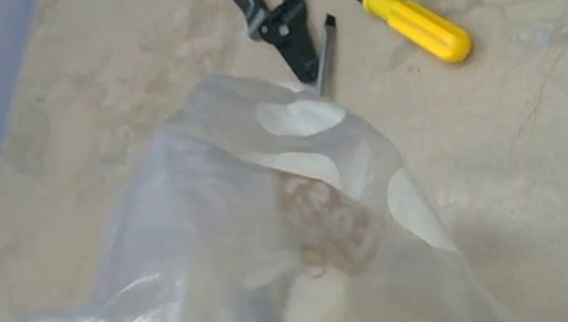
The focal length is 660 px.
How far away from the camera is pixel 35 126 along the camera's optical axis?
0.71 meters

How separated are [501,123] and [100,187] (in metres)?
0.37

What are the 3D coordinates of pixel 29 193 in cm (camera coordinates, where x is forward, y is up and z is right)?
(67.1, -3.4, -26.1)

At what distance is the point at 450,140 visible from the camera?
1.152 ft

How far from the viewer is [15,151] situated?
2.389ft

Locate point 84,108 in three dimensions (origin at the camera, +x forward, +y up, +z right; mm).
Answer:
(647, 51, -196)

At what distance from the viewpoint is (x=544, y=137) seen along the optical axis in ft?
1.04

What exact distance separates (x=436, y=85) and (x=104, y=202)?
31.9cm

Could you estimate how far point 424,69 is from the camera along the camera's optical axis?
0.38m

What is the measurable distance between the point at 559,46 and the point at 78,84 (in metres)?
0.49

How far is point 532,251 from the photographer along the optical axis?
302 mm

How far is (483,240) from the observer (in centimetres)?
32.0

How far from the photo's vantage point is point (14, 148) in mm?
734

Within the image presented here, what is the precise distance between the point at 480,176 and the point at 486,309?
6.7 cm

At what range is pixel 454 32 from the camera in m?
0.35

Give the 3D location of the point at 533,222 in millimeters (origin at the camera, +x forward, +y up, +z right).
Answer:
(306, -29, 116)
